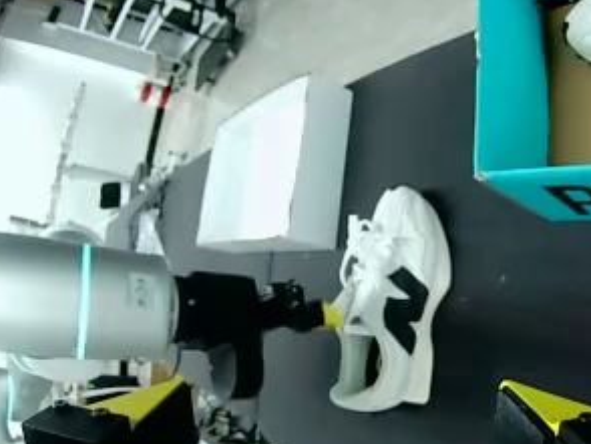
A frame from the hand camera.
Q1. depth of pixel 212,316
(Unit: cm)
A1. ~36.0 cm

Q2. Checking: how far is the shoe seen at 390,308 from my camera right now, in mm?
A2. ~483 mm

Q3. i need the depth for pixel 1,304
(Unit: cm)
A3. ~25.8 cm

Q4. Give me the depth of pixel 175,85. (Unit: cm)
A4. ~499.3 cm

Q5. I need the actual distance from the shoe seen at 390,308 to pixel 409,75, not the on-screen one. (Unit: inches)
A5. ~14.8 in

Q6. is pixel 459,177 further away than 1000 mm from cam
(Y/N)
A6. N

